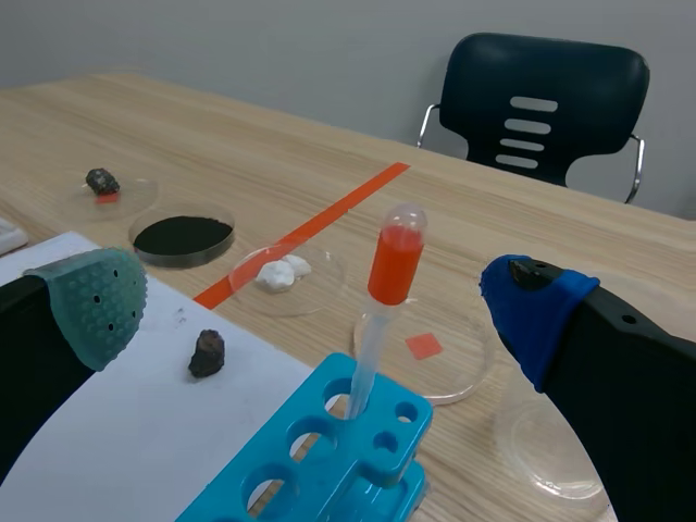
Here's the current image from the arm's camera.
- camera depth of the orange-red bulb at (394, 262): 12 cm
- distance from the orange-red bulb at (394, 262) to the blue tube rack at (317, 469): 8 cm
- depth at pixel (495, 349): 30 cm
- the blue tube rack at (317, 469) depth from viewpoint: 15 cm
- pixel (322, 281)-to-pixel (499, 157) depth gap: 84 cm
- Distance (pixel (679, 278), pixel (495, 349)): 21 cm
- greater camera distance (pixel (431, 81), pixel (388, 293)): pixel (431, 81)
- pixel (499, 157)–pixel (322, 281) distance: 99 cm
